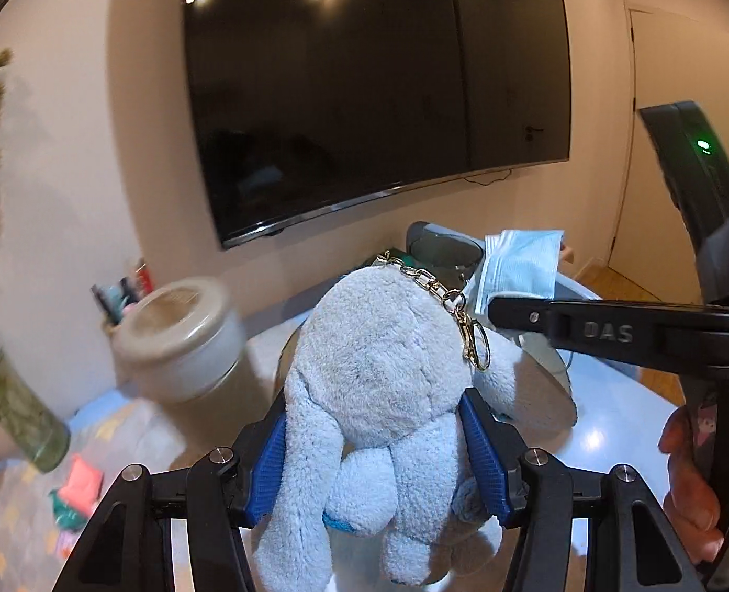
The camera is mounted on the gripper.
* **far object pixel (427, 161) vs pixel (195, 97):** pixel (427, 161)
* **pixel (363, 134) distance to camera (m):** 0.358
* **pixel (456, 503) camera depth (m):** 0.078
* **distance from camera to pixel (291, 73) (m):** 0.275
